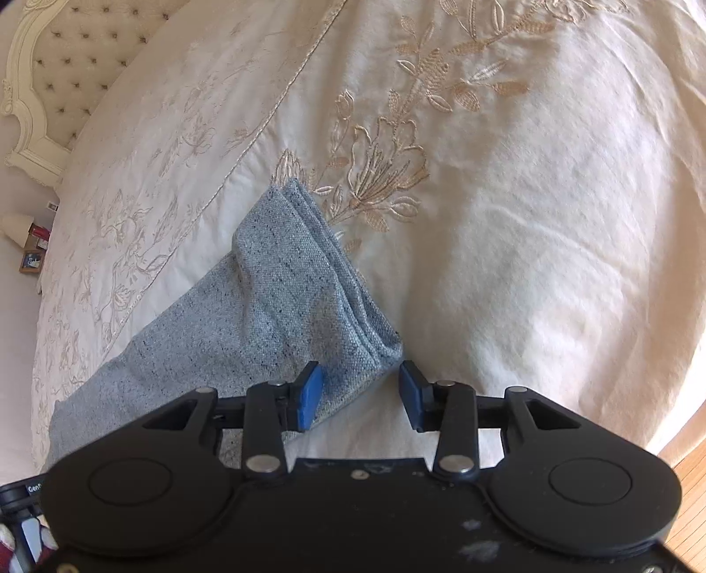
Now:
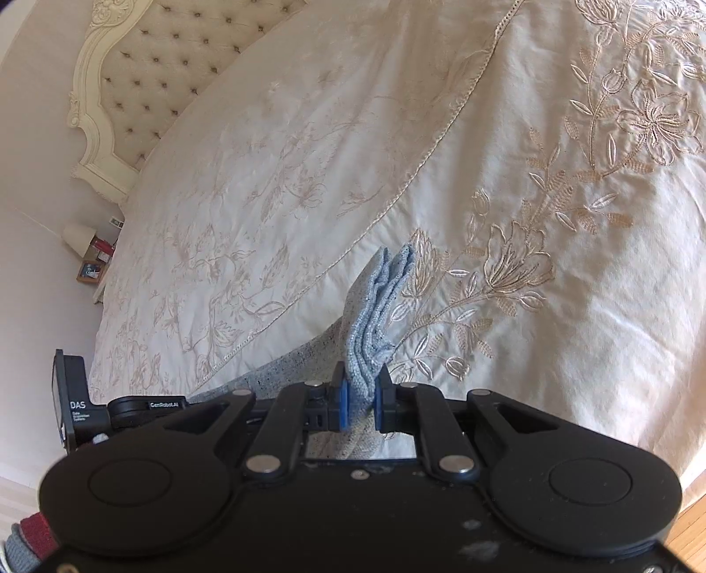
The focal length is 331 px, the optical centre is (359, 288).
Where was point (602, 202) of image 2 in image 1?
[487, 72]
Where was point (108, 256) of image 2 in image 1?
[46, 242]
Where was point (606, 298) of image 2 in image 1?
[499, 189]
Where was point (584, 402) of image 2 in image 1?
[483, 341]
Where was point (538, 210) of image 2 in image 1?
[408, 97]
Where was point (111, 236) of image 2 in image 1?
[48, 222]
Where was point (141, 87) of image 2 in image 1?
[71, 65]
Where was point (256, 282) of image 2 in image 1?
[149, 238]
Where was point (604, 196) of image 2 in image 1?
[489, 66]
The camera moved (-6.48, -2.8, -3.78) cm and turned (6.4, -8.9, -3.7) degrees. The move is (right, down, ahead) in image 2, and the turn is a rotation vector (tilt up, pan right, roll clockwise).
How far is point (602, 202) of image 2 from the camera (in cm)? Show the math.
Same point in image 1: (487, 72)
Lens distortion: too large to triangulate
Estimated depth ≈ 15.6 cm
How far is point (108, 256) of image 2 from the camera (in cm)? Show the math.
Same point in image 1: (46, 242)
Lens distortion: too large to triangulate
Estimated depth ≈ 168.2 cm
